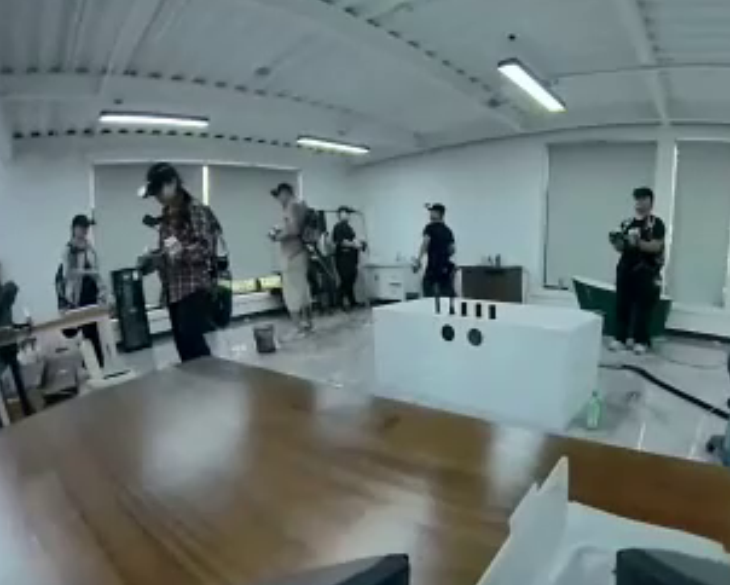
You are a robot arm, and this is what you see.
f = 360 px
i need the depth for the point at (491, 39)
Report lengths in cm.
Roughly 289.3 cm from the viewpoint.
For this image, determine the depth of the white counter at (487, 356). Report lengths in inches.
I'd estimate 81.7 in.
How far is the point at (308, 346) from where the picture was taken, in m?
It's roughly 4.107 m from the lens.
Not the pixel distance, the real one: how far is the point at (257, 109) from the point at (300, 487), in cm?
Estimated: 494.0 cm.
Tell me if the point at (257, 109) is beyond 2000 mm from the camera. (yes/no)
Yes
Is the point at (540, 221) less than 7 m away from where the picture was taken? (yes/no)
Yes
